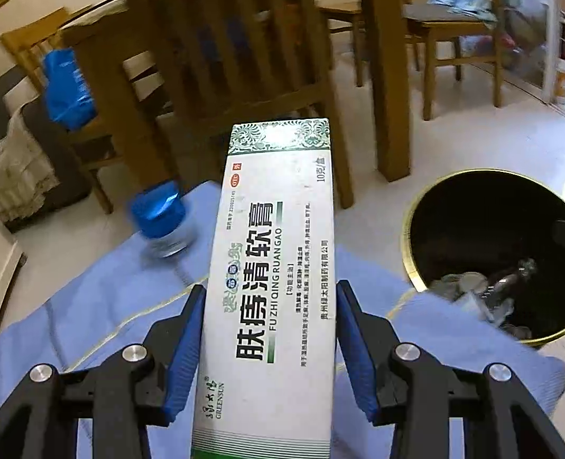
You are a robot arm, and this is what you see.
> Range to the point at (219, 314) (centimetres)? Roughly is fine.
The depth is 11 cm.
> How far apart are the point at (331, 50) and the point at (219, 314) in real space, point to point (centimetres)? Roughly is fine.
approx 222 cm
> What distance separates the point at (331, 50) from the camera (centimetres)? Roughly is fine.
It's about 192 cm away.
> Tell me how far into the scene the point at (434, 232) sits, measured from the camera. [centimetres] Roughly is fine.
The depth is 41 cm.
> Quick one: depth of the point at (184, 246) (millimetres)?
The camera is 341 mm from the point at (184, 246).
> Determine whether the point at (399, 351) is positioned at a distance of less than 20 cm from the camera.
yes
